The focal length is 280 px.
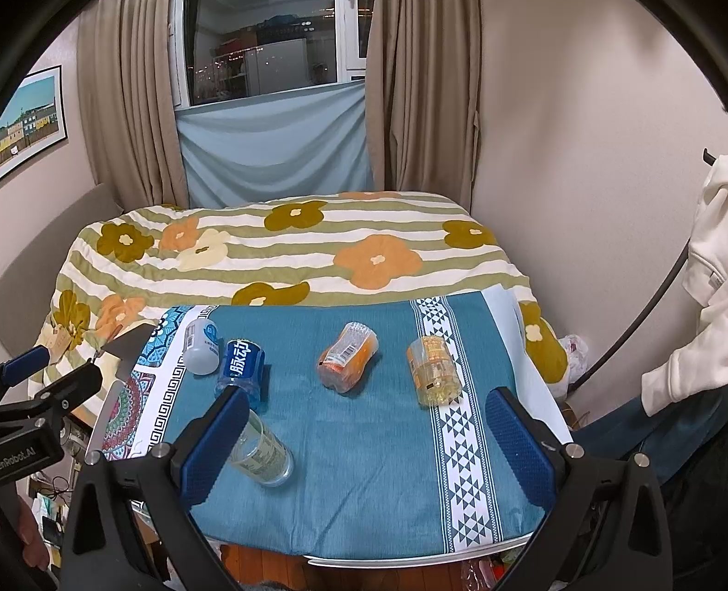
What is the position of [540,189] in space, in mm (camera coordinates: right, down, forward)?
(651, -404, 856)

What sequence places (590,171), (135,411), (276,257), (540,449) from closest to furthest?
(540,449), (135,411), (590,171), (276,257)

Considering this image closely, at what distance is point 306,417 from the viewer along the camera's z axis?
1.153 feet

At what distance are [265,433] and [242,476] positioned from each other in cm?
11.1

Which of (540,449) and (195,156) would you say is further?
(195,156)

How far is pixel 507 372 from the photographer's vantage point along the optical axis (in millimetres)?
389

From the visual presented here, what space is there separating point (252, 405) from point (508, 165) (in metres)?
1.269

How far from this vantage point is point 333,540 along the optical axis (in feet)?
0.740

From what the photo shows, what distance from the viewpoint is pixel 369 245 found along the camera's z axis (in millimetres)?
999

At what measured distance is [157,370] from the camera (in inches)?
15.67

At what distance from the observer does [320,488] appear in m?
0.277

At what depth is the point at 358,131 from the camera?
4.543 feet

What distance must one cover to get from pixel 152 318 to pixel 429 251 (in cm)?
99.1

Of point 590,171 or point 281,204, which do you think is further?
point 281,204

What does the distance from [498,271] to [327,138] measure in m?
1.159

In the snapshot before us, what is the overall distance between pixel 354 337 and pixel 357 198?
1.023 meters

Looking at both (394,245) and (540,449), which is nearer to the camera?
(540,449)

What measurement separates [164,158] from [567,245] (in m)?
1.934

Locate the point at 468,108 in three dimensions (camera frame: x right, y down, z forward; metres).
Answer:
(0.525, -0.966, 1.148)

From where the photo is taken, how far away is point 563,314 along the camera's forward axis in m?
0.804

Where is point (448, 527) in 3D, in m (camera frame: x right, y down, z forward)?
(0.097, 0.263, 0.232)

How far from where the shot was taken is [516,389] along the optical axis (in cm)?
36.2

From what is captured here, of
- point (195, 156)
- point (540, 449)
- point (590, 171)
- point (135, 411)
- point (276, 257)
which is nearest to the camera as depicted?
point (540, 449)
